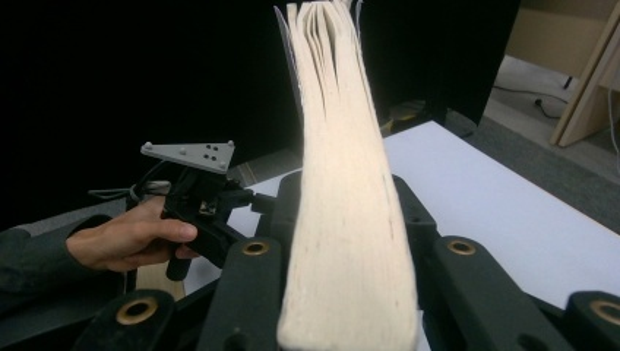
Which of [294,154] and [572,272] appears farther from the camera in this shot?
[294,154]

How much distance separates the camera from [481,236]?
0.406m

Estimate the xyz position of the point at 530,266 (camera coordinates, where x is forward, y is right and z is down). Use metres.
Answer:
(0.367, 0.257, 0.106)

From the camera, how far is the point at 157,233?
29.0 cm

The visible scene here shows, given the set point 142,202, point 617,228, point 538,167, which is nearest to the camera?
point 142,202

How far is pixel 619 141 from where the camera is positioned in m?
1.494

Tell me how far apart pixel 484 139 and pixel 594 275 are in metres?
1.407

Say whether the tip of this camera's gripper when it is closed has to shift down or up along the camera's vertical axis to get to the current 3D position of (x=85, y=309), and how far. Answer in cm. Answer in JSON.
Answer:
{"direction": "down", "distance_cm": 13.4}

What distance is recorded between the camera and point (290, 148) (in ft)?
5.028

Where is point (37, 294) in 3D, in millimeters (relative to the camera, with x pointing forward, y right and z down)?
(330, -284, 124)

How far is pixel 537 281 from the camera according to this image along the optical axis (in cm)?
35.3

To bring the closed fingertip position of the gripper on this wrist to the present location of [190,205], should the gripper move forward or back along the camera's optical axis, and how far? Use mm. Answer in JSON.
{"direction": "forward", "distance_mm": 194}

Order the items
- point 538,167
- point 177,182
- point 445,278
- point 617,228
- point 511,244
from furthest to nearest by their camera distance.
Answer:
point 538,167 > point 617,228 > point 511,244 > point 177,182 > point 445,278

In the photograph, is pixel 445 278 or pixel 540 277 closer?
pixel 445 278

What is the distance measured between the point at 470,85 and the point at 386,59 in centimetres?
38.5

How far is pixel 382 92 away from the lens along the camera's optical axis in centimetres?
157.5

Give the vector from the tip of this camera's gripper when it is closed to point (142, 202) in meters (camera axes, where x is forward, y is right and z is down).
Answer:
(0.222, -0.185, 0.022)

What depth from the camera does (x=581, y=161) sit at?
4.619 feet

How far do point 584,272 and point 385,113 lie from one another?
1.384m

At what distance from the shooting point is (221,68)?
114.2cm

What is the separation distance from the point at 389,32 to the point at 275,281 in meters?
1.510

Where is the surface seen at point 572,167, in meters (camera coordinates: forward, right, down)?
(1.387, 1.157, -0.036)

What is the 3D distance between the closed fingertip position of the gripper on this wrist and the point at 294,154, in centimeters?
150.4

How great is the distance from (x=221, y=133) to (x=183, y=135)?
0.478 feet

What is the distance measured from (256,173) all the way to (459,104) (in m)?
1.013

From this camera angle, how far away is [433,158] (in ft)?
1.748

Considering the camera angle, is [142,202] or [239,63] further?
[239,63]
